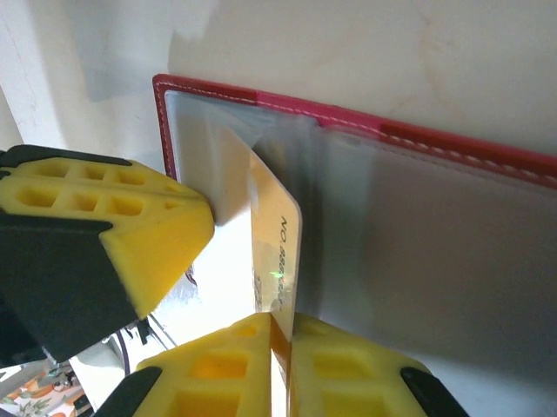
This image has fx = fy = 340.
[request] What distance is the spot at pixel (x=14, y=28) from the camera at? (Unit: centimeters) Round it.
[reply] Roughly 29 centimeters from the viewpoint.
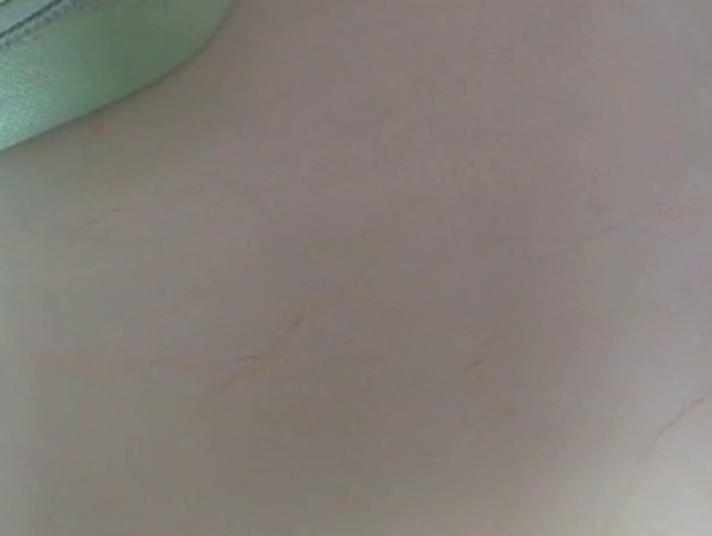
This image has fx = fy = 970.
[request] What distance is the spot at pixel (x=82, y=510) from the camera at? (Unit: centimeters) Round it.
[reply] Roughly 23 centimeters from the viewpoint.
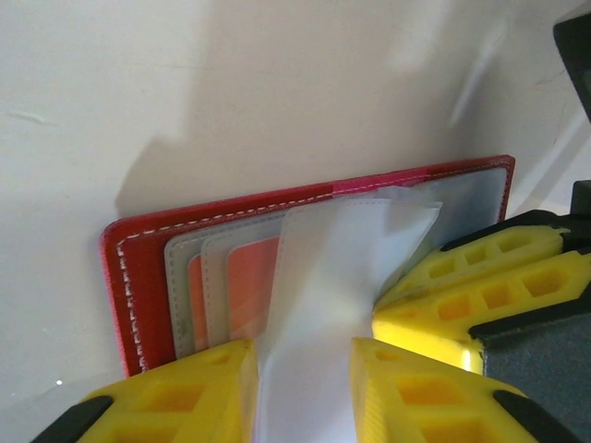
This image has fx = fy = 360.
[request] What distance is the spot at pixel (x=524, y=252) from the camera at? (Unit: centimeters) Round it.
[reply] Roughly 11 centimeters from the viewpoint.
